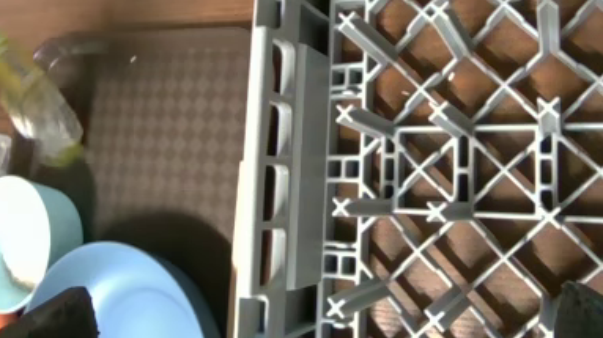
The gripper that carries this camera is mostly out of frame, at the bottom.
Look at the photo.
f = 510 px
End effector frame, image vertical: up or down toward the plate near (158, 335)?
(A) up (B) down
B
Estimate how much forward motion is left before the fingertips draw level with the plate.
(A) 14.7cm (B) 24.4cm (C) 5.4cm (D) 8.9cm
B
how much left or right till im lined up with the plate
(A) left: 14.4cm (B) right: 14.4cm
A
